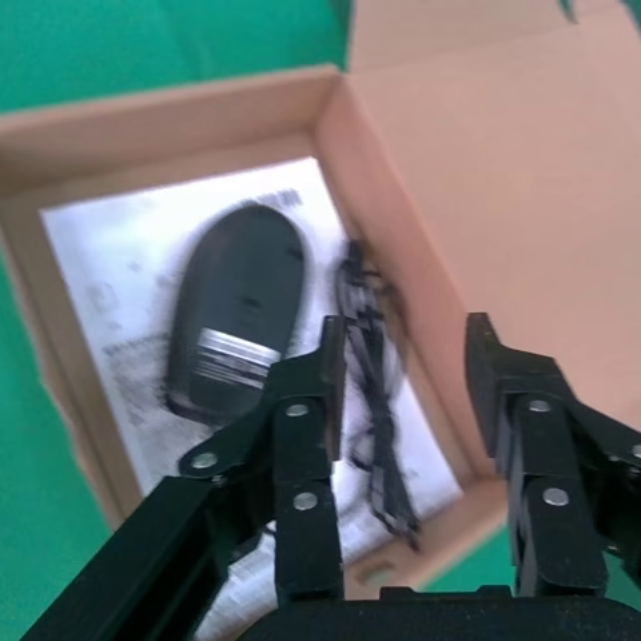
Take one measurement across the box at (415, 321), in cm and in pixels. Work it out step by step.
Physical size ≈ 24.4 cm
Edges: (330, 66), (488, 536)
Size in pixels = √((488 − 330)² + (536 − 66)²) = 496 px
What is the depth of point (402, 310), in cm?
32.1
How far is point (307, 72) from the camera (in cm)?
29.4
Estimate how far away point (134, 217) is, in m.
0.287
